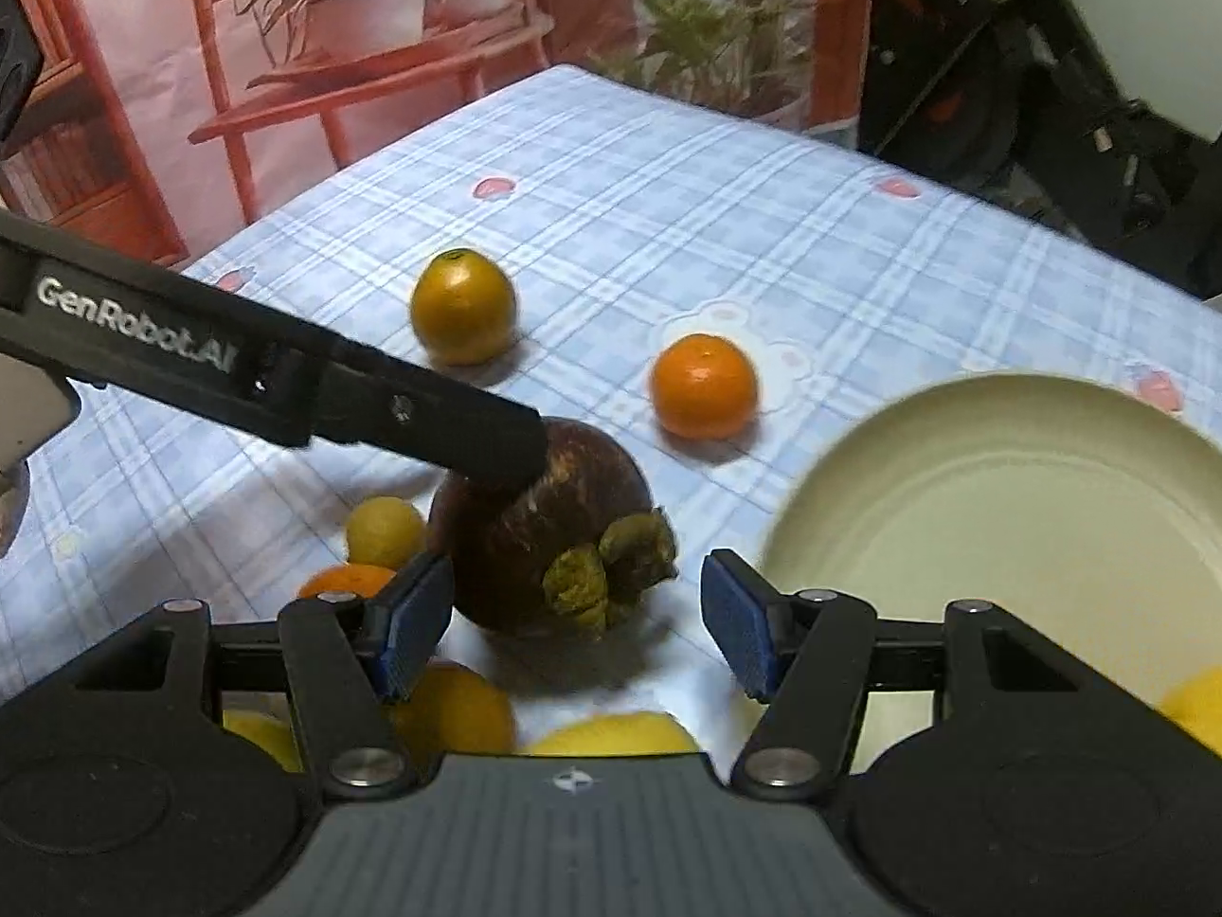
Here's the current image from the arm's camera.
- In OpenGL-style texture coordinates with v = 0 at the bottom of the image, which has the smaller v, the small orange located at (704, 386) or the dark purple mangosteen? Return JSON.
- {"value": "the dark purple mangosteen"}
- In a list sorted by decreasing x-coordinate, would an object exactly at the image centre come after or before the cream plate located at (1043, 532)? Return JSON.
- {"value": "after"}
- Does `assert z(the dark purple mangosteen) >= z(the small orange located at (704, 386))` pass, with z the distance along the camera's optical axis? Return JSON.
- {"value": "no"}
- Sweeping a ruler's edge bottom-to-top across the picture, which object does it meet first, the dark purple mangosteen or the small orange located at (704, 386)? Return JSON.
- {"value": "the dark purple mangosteen"}
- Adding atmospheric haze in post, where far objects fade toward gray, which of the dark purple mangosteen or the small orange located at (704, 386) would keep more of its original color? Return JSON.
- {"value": "the dark purple mangosteen"}
